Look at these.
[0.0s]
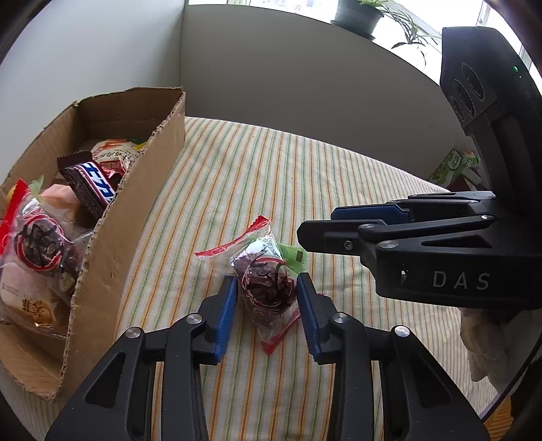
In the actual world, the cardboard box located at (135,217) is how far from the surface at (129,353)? 9.2 cm
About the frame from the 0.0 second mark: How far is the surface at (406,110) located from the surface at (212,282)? 79.0 cm
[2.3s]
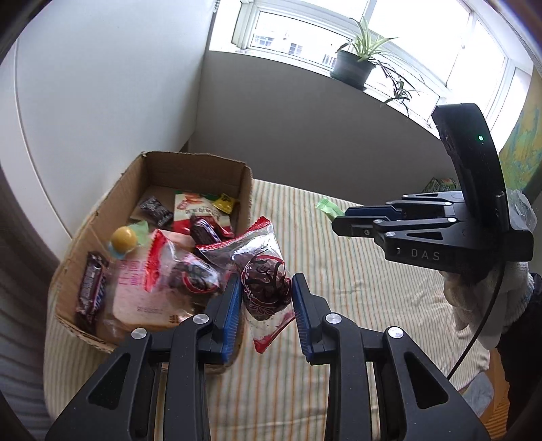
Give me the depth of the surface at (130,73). 21.0 cm
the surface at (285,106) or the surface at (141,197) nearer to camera The surface at (141,197)
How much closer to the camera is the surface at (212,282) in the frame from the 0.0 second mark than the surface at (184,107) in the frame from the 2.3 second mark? 38.0 cm
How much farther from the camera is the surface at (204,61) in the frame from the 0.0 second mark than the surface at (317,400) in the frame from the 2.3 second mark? 31.4 cm
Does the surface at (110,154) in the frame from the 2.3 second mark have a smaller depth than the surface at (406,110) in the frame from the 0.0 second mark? Yes
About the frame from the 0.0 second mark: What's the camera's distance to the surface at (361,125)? 61.7 cm
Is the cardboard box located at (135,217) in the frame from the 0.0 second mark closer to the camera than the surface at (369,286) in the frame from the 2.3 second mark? Yes
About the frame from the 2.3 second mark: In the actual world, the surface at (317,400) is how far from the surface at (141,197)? 34.7 cm
